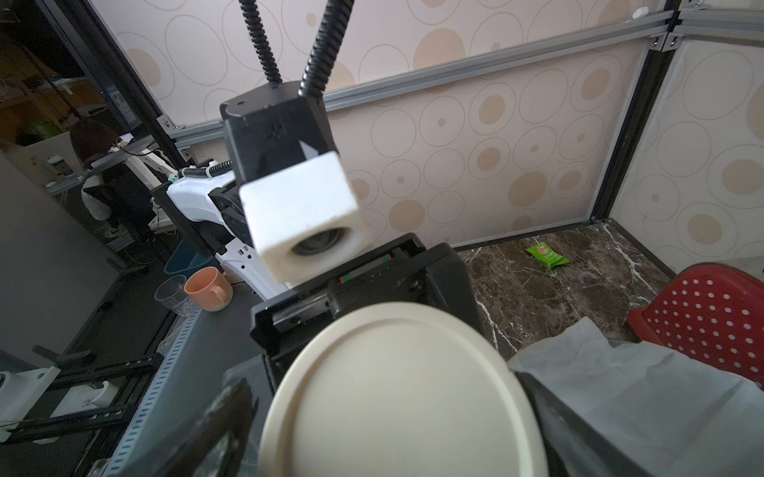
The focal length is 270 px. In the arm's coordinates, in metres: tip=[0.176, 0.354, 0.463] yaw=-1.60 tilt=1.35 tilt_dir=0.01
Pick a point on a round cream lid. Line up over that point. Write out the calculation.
Round cream lid: at (399, 396)
Going straight down, the gripper lands at: (382, 389)
Error right in the picture ≈ 0.008 m
Error up in the picture ≈ -0.009 m
Picture right, in the arm's axes = (cos(yaw), sin(yaw)) = (cos(-1.60), sin(-1.60)) = (-0.029, -1.000)
Picture up, in the arm's axes = (-sin(yaw), cos(yaw)) = (1.000, -0.029)
Move = error right × picture right + error up × picture up = 0.008 × (-0.029, -1.000) + (-0.009) × (1.000, -0.029) = (-0.009, -0.008) m
Goal = tip + move = (0.176, 0.354) + (-0.009, -0.008) = (0.167, 0.346) m
Length of the move = √((-0.009)² + (-0.008)²) = 0.012 m
Lined up before the move (within 0.02 m)? 0.012 < 0.02, so yes
